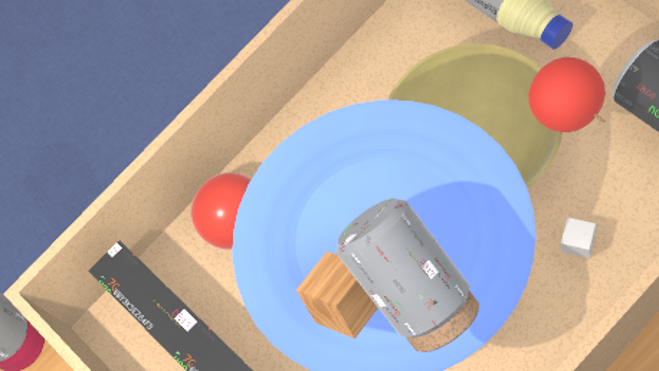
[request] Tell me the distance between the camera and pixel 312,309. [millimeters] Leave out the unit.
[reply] 1003
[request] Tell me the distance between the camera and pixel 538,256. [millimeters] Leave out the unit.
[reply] 1080
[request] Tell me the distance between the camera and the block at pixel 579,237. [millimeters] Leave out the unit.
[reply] 1053
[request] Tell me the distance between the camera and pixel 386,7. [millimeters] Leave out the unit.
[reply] 1202
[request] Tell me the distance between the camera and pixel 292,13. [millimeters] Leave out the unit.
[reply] 1087
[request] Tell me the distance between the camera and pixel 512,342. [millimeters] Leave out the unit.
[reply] 1056
